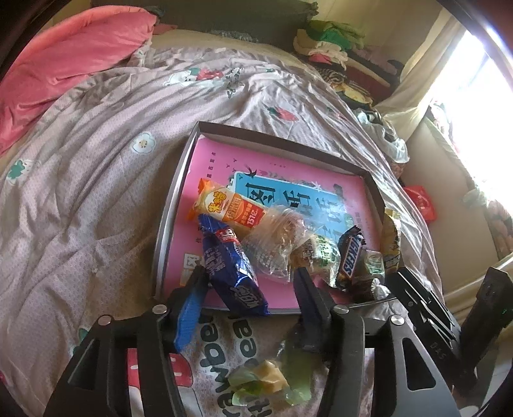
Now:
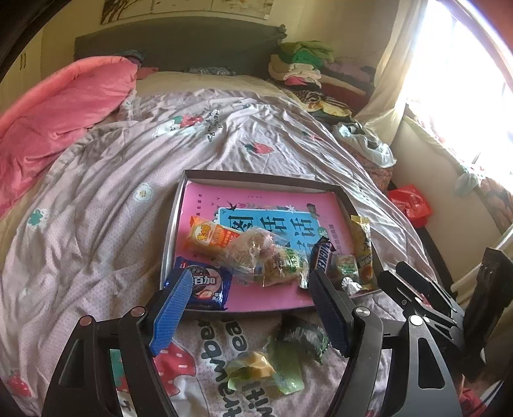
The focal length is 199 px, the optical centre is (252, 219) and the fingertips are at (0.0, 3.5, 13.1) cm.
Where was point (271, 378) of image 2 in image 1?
[281, 392]
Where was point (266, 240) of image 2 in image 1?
[297, 223]
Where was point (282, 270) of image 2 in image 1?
[312, 263]
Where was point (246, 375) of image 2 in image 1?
[254, 388]
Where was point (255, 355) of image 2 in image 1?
[267, 366]
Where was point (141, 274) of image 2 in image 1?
[129, 247]
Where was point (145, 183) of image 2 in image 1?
[148, 132]
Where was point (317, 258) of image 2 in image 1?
[347, 251]
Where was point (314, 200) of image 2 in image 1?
[341, 182]
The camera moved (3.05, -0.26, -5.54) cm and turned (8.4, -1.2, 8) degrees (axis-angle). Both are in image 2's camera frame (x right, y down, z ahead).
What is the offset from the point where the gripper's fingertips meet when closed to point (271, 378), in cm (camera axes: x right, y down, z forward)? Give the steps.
Same point in image 1: (281, 392)
Lens distortion: too large to triangulate
Depth by eye ≈ 15.2 cm
Right of the camera ≈ 1.9 cm
Down from the camera ≈ 16.1 cm
Offset = (right, down, depth) − fingertips = (1.9, 16.1, 15.2) − (0.0, 3.5, 13.1) = (1.9, 12.6, 2.1) cm
Would closing now pinch that exact spot? no
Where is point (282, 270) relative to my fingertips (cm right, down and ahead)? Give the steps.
Same point in image 1: (312, 263)
Lens distortion: small
Corrected for the turn = (312, 263) rotated by (-8.4, 1.2, -8) degrees = (327, 285)
Parallax in x = 327 − 282 = 45 px
Pixels from centre = 327 − 252 = 75 px
Depth = (focal length × move right − pixels from centre × move ahead) / parallax = (199 × 3.05 − 75 × (-5.54)) / 45 = (606.95 − (-415.5)) / 45 = 1022.45 / 45 = 22.7 cm
Right of the camera ≈ 3.5 cm
Down from the camera ≈ 6.0 cm
Offset = (right, down, depth) − fingertips = (3.5, 6.0, 22.7) − (0.0, 3.5, 13.1) = (3.5, 2.5, 9.6) cm
Would closing now pinch that exact spot? no
